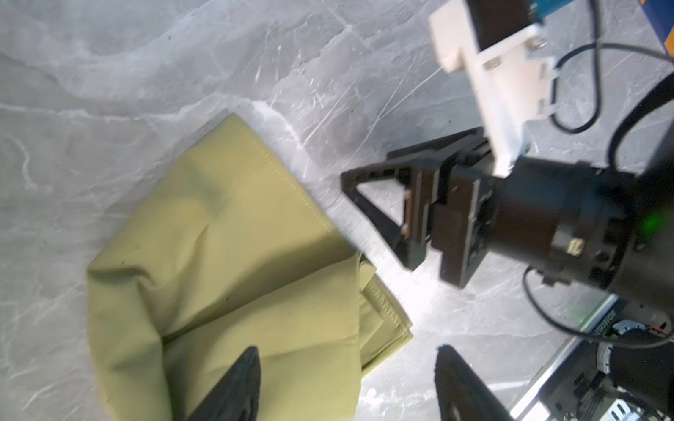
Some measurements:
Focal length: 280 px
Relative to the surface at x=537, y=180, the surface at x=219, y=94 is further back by 9.6 centimeters.
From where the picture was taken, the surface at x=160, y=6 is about 22.5 centimeters away.
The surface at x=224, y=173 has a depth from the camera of 22.7 centimeters.
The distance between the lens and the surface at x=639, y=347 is 26.5 centimeters.
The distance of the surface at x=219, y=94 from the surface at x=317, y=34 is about 9.6 centimeters.
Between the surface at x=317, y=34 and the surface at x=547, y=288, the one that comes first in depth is the surface at x=317, y=34.
